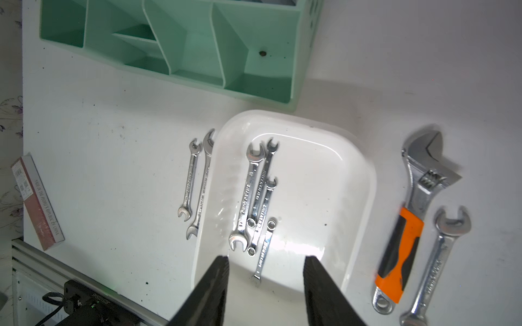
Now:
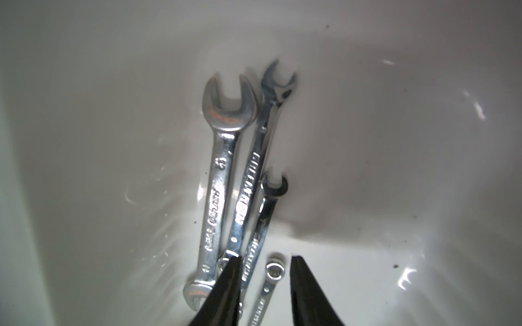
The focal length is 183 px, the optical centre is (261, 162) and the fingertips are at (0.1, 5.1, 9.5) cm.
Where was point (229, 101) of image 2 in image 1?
[255, 151]
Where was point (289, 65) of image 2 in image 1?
[276, 140]
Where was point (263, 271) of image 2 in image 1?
[267, 226]
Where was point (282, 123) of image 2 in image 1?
[274, 160]
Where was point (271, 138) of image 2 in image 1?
[269, 165]
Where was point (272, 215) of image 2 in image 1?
[270, 198]
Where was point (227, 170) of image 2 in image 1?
[253, 178]
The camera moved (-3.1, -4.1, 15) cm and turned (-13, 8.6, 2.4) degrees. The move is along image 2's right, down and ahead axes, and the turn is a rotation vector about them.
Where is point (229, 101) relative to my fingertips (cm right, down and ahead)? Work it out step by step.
Same point in image 1: (255, 151)
Lens distortion: small
Without the rotation = (255, 151) rotated by (13, -8.6, -2.4) degrees = (225, 108)
Disparity in y = 108 − 101 = 7 px, too small to triangulate
Estimated depth ≈ 8.8 cm
Right of the camera ≈ -1.5 cm
Down from the camera ≈ -2.7 cm
Offset = (right, down, depth) − fingertips = (-1.5, -2.7, 8.8) − (0.1, 5.1, 9.5) = (-1.6, -7.8, -0.7) cm
If I closed now, would that point be between the fingertips? no
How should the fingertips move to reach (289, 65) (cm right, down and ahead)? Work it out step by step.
Same point in image 1: (276, 140)
Lens distortion: small
Without the rotation = (276, 140) rotated by (13, -8.6, -2.4) degrees = (247, 96)
Disparity in x = 247 − 289 = -42 px
Pixels from centre = 247 − 261 = -14 px
Depth = (focal length × move right − pixels from centre × move ahead) / disparity = (183 × (-3.1) − (-14) × 15) / (-42) = (-567.3 − (-210)) / (-42) = -357.3 / (-42) = 8.5 cm
Right of the camera ≈ 1.3 cm
Down from the camera ≈ -4.2 cm
Offset = (right, down, depth) − fingertips = (1.3, -4.2, 8.5) − (0.1, 5.1, 9.5) = (1.2, -9.3, -1.0) cm
If I closed now, would that point be between the fingertips? no
